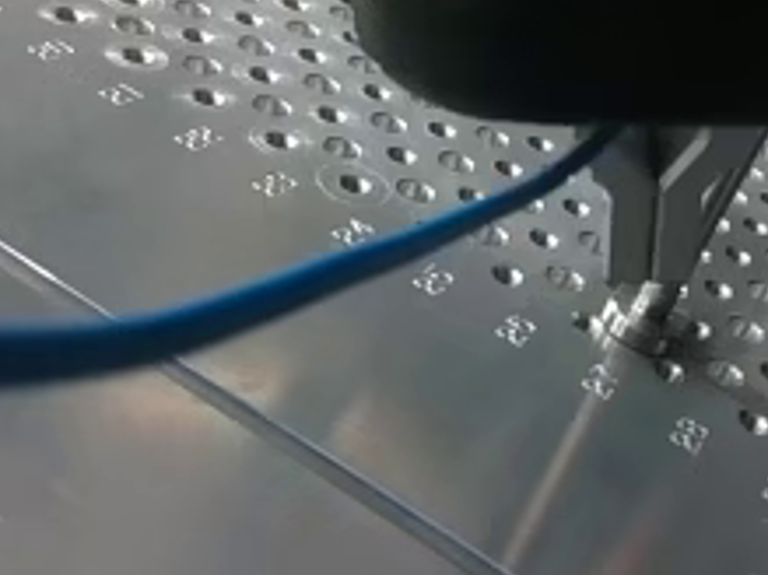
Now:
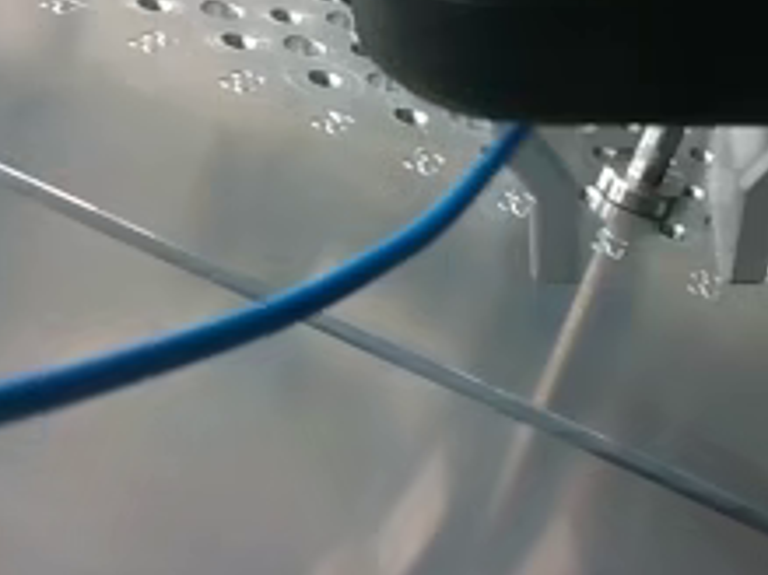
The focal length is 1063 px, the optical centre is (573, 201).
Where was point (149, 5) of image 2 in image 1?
[203, 98]
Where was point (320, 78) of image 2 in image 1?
[351, 184]
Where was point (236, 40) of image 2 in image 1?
[279, 139]
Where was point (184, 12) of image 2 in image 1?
[234, 107]
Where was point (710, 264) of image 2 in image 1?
[699, 411]
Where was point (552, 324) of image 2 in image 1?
[524, 469]
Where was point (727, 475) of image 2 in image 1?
out of view
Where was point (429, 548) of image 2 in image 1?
out of view
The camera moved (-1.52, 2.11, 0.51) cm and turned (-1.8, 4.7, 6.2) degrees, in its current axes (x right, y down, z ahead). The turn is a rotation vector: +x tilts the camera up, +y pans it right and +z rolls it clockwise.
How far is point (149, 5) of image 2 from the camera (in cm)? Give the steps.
Same point in image 1: (203, 98)
Lens distortion: small
With the camera's turn undone = (203, 98) rotated by (1.8, -4.7, -6.2) degrees = (90, 107)
Parallax in y = 107 - 5 = 102 px
Pixels from centre = 107 - 201 = -94 px
Depth = (focal length * move down - pixels from centre * move ahead) / parallax = (1063 * 2.11 - (-94) * 0.51) / 102 = (2242.93 - (-47.94)) / 102 = 2290.87 / 102 = 22.5 cm
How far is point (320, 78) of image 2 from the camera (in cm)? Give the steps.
Same point in image 1: (351, 184)
Lens distortion: small
With the camera's turn undone = (351, 184) rotated by (1.8, -4.7, -6.2) degrees = (256, 179)
Parallax in y = 179 - 78 = 101 px
Pixels from centre = 179 - 201 = -22 px
Depth = (focal length * move down - pixels from centre * move ahead) / parallax = (1063 * 2.11 - (-22) * 0.51) / 101 = (2242.93 - (-11.22)) / 101 = 2254.15 / 101 = 22.3 cm
